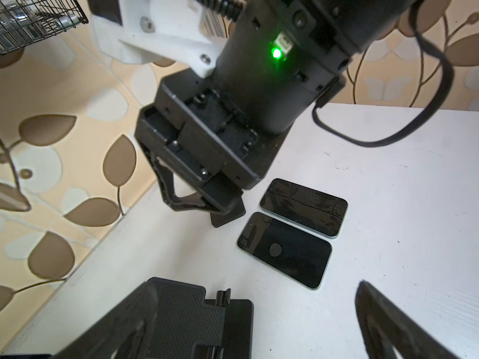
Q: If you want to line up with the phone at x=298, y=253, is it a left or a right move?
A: Right for the phone at x=298, y=253.
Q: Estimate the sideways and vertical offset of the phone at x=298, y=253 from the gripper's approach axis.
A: Move the gripper 6.8cm right and 15.0cm down.
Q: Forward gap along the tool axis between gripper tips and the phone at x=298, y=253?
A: 16.9cm or so.
